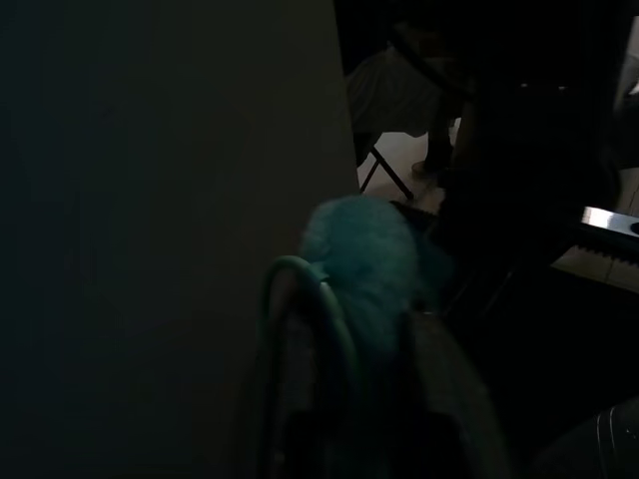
The spot at pixel 20,119 is it farther from camera than the pom-pom at 364,254? Answer yes or no.
Answer:
Yes
Checking: how far is the spot at pixel 5,232 from the spot at pixel 260,66?
Answer:
Roughly 215 millimetres
which one closer to camera, the spot at pixel 5,232 or the spot at pixel 290,167?
Answer:
The spot at pixel 5,232
How far would I have to move to get from the spot at pixel 281,33 to the pom-pom at 364,254 in a straight line?
Answer:
Roughly 309 millimetres
Quick one: the spot at pixel 260,66 or the spot at pixel 427,344, which is farther out from the camera?
Answer:
The spot at pixel 260,66
What distance is the spot at pixel 196,20 from the camera at?
Answer:
Roughly 279 millimetres
Give me the depth of the spot at pixel 281,33.
Answer:
Roughly 340 millimetres
how far away is the spot at pixel 196,20 from the spot at pixel 20,119
Answer:
Roughly 129 millimetres
